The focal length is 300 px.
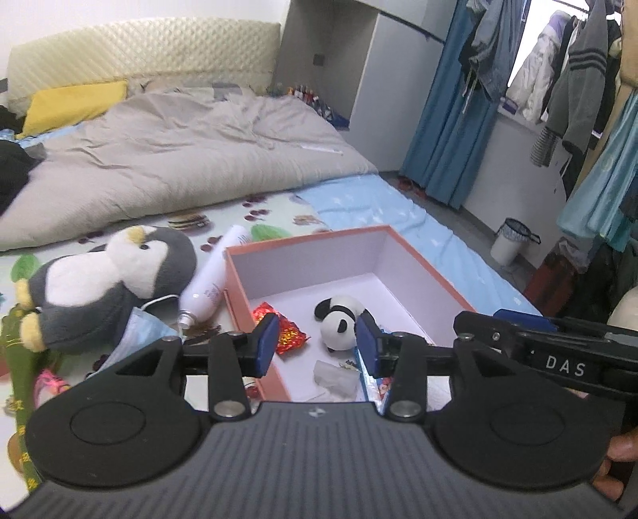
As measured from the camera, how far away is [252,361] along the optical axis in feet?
0.32

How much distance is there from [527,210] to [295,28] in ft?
6.95

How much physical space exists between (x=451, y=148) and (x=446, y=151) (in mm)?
49

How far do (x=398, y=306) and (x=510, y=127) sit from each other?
80.09 inches

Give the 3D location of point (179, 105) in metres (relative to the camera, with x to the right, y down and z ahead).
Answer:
(-0.524, -0.550, 0.940)

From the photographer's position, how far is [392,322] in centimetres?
51.2

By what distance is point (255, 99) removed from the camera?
1.25 metres

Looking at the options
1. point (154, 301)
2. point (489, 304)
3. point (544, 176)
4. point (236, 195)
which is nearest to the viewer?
point (154, 301)

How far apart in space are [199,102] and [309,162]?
1.879 ft

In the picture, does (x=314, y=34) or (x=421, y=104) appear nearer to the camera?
(x=314, y=34)

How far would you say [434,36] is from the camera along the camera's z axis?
5.498 ft

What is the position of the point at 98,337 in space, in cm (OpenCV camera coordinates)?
(-29.6, 11.5, 30.8)

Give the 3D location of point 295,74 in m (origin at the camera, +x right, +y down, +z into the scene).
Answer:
(-0.167, -1.271, 1.877)

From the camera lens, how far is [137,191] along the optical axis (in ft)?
1.80

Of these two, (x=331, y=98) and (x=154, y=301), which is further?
(x=331, y=98)

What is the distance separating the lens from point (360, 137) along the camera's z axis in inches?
79.90

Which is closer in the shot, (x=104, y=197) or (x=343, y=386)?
(x=343, y=386)

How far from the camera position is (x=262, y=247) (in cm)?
44.0

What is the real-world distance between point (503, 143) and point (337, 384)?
7.365 feet

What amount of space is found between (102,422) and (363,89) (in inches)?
81.26

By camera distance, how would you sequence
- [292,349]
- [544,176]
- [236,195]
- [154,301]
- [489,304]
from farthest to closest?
[544,176] > [236,195] > [489,304] > [292,349] > [154,301]

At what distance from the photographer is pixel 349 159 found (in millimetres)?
1033

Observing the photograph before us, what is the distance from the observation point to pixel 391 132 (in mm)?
2156
